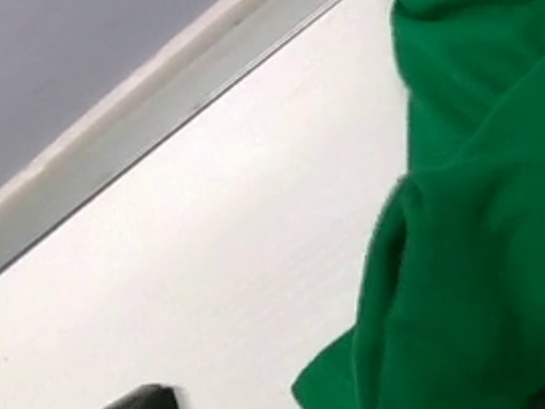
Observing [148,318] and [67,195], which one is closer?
[148,318]

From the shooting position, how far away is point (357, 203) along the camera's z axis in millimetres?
259

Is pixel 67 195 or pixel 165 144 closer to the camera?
pixel 165 144

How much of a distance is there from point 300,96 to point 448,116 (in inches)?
2.48

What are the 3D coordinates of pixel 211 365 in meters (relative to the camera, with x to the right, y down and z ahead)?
(-0.021, 0.057, 0.280)

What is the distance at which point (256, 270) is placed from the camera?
277mm

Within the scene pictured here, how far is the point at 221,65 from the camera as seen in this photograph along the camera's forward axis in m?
0.306

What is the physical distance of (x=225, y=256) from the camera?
0.287 m

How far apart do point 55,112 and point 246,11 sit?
96 mm

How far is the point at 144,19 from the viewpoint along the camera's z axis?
1.068 feet

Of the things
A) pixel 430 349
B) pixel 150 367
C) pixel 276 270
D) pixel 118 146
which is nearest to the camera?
pixel 430 349

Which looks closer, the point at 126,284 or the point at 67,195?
the point at 126,284

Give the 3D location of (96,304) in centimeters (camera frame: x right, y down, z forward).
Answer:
(-6.8, 4.0, 31.8)

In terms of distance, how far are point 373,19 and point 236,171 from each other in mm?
71

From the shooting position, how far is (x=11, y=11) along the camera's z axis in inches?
11.98

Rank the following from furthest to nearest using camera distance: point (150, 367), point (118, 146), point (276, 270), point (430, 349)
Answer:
point (118, 146), point (150, 367), point (276, 270), point (430, 349)

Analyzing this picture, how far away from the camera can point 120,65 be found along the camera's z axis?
0.335 metres

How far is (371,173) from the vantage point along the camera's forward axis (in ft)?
0.848

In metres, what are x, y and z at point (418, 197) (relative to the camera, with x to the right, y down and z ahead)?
(0.028, -0.001, 0.149)

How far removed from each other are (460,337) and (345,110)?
142 millimetres

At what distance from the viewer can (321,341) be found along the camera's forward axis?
0.839 feet

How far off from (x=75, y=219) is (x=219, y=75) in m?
0.085

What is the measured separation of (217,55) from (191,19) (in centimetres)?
2.1
